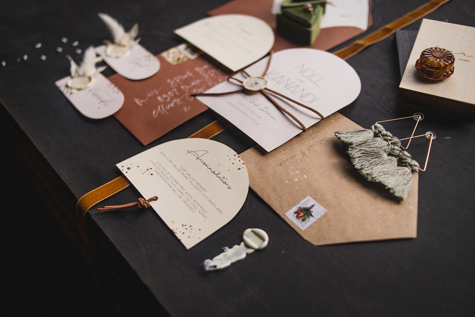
(1) How much more remote from the camera is the spot at x=320, y=67 than the leather cord knot located at x=137, y=203, in m? A rough figure will do.
Solution: 0.09 metres
(2) how far is it the terracotta envelope located at x=165, y=96 to the spot at x=346, y=215
I need it in m. A rough figure will do.
Solution: 0.25 metres
(3) Can you see whether the spot at x=442, y=269 or the brown leather cord located at x=266, y=95 is farther from the camera?
Solution: the brown leather cord located at x=266, y=95
(4) I'd like the distance from the camera to the terracotta envelope located at x=165, y=96. I need it in m. A rough figure will do.
Solution: 0.49 metres
(5) Which would the camera see as farther away: the spot at x=44, y=152 or the spot at x=346, y=215?
Solution: the spot at x=44, y=152
